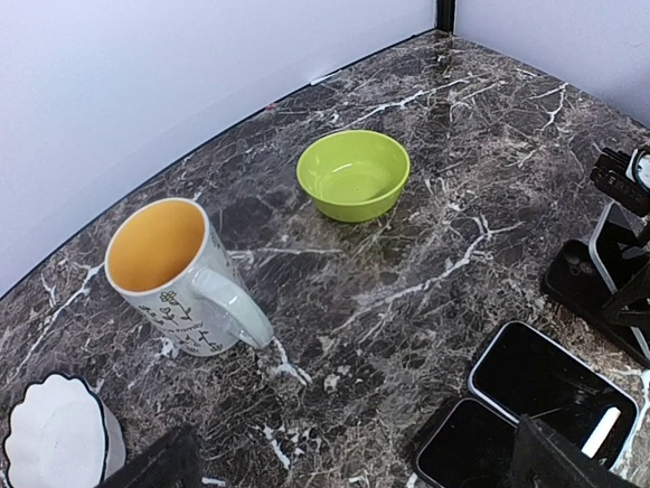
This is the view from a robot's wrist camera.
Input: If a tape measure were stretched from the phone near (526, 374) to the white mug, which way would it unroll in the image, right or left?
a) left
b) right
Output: a)
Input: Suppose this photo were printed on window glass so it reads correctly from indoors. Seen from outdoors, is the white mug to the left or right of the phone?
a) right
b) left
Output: a)
